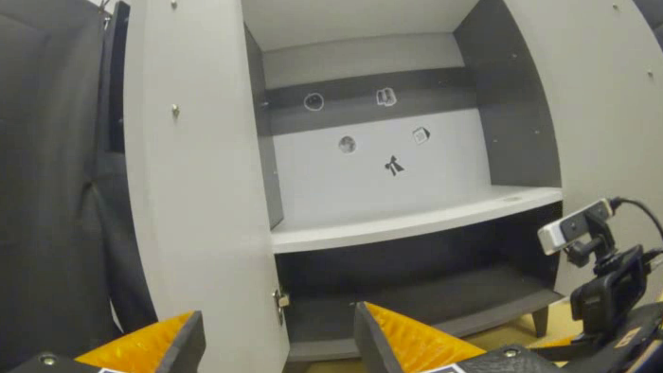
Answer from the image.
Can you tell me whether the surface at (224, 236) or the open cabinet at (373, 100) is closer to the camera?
The surface at (224, 236)

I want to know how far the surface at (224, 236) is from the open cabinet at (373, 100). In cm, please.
57.8cm

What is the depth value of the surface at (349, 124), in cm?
71.3cm

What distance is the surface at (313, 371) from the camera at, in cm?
49.4cm

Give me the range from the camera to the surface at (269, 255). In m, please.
0.411m

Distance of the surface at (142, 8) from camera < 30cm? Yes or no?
Yes

